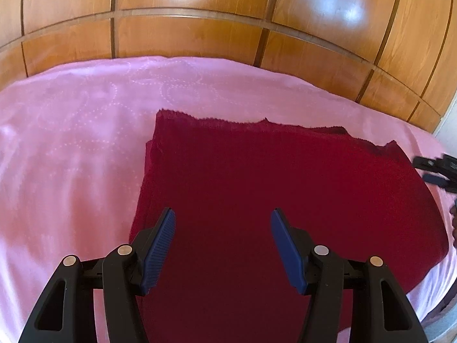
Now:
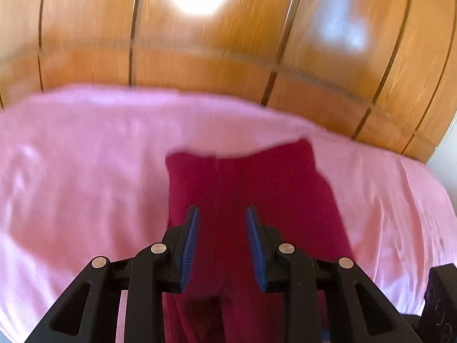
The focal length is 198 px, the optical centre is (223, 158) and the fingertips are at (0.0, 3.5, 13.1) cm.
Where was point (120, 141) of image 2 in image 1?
[96, 105]
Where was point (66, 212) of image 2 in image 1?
[33, 180]
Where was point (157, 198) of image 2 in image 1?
[131, 158]
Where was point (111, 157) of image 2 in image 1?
[85, 121]
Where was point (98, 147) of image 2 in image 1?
[73, 113]
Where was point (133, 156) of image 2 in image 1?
[108, 117]
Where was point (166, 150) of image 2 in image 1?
[145, 108]
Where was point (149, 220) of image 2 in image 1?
[118, 184]
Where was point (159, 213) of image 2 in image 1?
[133, 175]
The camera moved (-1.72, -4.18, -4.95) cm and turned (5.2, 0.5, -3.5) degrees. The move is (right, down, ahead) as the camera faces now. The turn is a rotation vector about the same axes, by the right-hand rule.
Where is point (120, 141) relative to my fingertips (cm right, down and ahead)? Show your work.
In image 1: (96, 105)
Lens distortion: too large to triangulate
Estimated depth ≈ 30.9 cm
Right of the camera ≈ -17.8 cm
Down from the camera ≈ -2.9 cm
Offset = (right, down, depth) - fingertips = (-17.8, -2.9, 30.9) - (0.0, 3.5, 13.1) = (-17.8, -6.4, 17.8) cm
Between the fingers? no
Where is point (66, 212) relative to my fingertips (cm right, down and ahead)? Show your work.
In image 1: (33, 180)
Lens distortion: too large to triangulate
Estimated depth ≈ 18.4 cm
Right of the camera ≈ -19.6 cm
Down from the camera ≈ 6.8 cm
Offset = (right, down, depth) - fingertips = (-19.6, 6.8, 18.4) - (0.0, 3.5, 13.1) = (-19.6, 3.3, 5.3) cm
Between the fingers? no
